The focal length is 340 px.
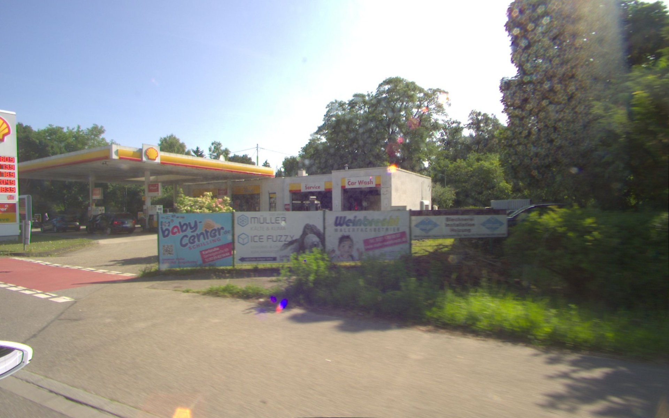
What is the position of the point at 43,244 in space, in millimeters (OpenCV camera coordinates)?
(-14776, 1398, 17364)

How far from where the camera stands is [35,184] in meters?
44.2

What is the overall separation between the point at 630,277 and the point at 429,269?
113 inches

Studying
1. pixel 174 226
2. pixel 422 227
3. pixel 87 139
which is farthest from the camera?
pixel 87 139

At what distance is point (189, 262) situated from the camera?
30.1ft

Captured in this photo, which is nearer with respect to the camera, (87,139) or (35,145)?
(35,145)

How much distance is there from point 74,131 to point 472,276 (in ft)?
209

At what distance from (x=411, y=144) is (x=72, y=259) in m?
47.2

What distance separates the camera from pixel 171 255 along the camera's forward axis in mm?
9090

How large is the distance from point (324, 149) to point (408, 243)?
55.8 meters

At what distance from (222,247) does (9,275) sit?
562 centimetres

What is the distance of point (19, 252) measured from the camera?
14.4 metres

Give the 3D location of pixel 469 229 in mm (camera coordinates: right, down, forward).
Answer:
(3923, 381, 9999)

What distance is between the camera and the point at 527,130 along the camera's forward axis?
1216 cm

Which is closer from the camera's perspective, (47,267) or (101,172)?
(47,267)

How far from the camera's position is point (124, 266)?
10.6 m

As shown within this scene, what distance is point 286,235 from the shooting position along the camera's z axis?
31.0 ft

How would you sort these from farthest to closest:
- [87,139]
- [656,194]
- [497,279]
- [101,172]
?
[87,139] > [101,172] > [656,194] > [497,279]

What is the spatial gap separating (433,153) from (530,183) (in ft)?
154

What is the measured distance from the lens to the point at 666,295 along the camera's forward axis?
4.86 metres

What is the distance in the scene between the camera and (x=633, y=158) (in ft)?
21.9

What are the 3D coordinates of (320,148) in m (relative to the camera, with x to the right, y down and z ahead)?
(-3.18, -13.99, 74.80)
